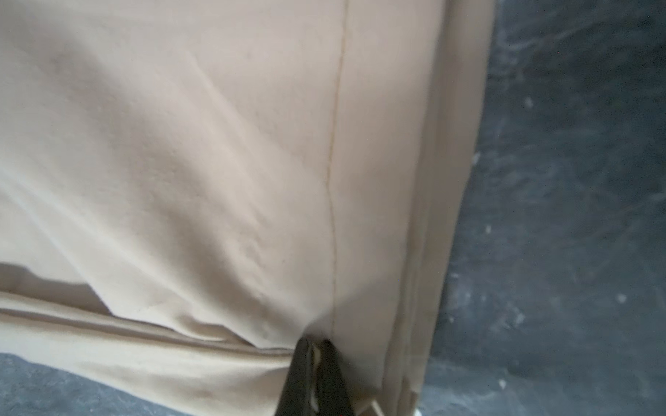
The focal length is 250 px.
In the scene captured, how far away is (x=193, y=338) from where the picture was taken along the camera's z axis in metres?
0.102

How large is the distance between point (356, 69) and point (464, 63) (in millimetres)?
27

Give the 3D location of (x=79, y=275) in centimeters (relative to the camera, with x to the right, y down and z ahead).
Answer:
(-11.1, 2.8, 9.9)

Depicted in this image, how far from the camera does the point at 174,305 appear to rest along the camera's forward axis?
0.096 metres

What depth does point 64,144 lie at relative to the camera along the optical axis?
0.076 metres

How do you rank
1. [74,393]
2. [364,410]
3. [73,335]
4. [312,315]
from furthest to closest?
[74,393] → [73,335] → [312,315] → [364,410]

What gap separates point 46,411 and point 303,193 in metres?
0.257

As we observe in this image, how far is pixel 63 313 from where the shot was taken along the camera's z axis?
11.2cm

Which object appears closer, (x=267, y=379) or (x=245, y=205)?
(x=245, y=205)

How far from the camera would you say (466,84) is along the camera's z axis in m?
0.065

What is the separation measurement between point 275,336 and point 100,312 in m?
0.087

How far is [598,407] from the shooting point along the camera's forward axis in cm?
8.3

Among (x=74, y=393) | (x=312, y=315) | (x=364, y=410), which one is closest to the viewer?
(x=364, y=410)

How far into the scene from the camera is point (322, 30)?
0.061m

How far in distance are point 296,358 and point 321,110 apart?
0.073m

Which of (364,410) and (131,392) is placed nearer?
(364,410)

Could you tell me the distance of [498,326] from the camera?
82mm

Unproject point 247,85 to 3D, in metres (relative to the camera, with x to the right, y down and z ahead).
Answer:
(-0.024, -0.031, 0.066)

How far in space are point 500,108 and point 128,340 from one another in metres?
0.165

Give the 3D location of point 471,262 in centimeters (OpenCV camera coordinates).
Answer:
(4.2, 1.6, 7.7)

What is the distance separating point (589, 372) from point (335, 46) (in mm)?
117

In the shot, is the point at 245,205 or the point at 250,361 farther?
the point at 250,361

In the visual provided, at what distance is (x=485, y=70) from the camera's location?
64 mm
